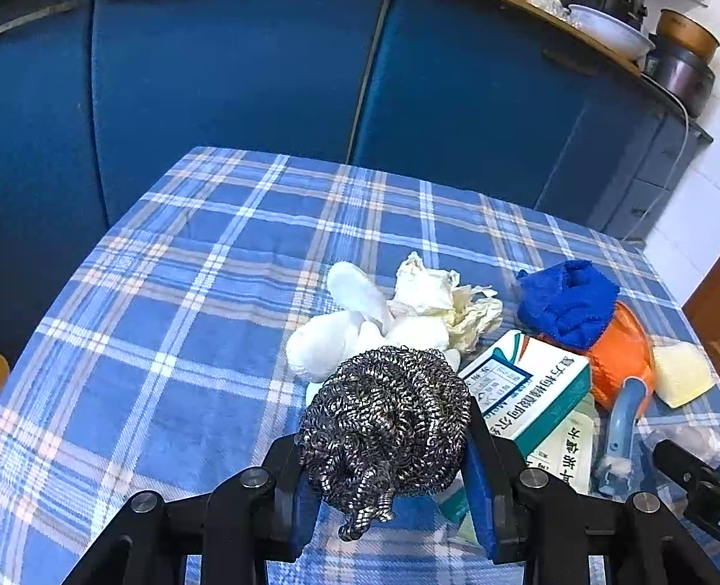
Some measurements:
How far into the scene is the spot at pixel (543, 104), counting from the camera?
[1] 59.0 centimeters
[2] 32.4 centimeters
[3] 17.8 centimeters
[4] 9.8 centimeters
1
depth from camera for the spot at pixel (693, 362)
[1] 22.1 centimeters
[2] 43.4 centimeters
1
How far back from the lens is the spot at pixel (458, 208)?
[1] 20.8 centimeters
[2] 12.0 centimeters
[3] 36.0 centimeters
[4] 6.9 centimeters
3
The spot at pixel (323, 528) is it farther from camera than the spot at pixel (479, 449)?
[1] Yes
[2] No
1
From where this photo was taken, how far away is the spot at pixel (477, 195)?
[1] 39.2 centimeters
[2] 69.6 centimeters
1
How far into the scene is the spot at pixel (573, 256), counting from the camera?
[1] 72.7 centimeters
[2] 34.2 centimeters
2
